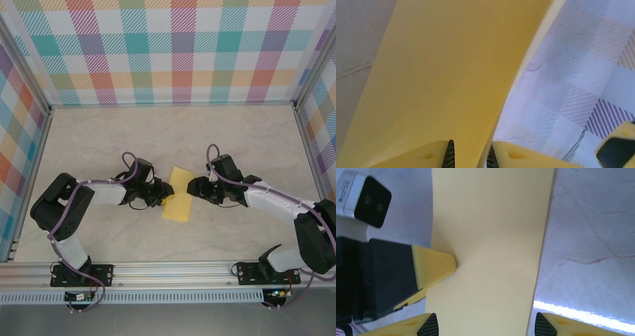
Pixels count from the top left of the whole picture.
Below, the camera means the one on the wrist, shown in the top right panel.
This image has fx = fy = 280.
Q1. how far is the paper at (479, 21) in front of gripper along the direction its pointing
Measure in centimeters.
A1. 3.4 cm ahead.

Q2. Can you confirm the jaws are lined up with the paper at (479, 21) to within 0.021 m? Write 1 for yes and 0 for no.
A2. 0

